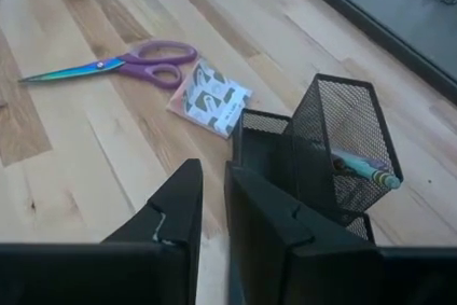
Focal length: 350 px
If the gripper moved a little to the left in this view, would it get closer to the scissors near (134,66)?
(A) no (B) yes
B
Which way should the scissors near (134,66) slide to reach the nearer side edge of the photo, left or right?
(A) left (B) right
A
